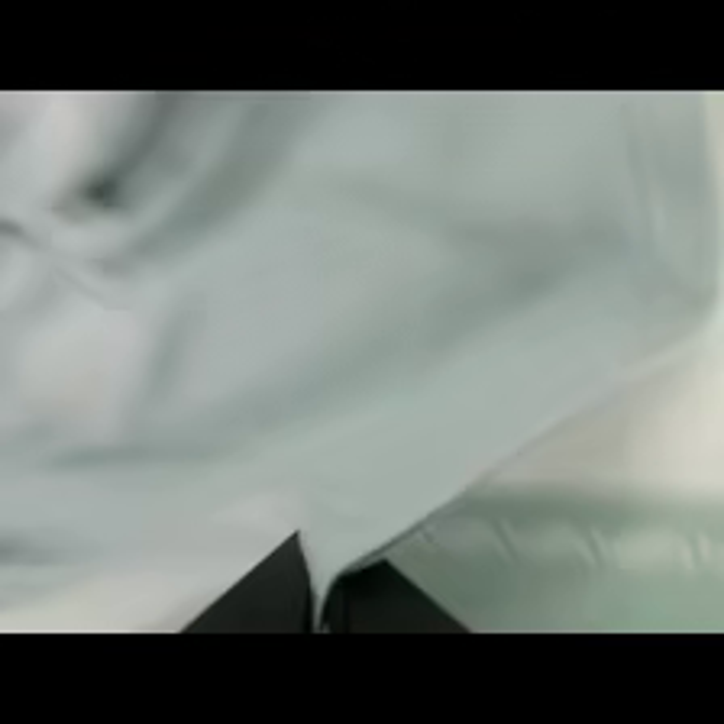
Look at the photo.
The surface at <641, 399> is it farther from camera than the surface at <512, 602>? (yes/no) no
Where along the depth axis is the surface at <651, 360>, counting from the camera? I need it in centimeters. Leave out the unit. 26
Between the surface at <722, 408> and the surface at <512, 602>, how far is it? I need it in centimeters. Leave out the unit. 11
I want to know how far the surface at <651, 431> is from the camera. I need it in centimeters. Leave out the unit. 26
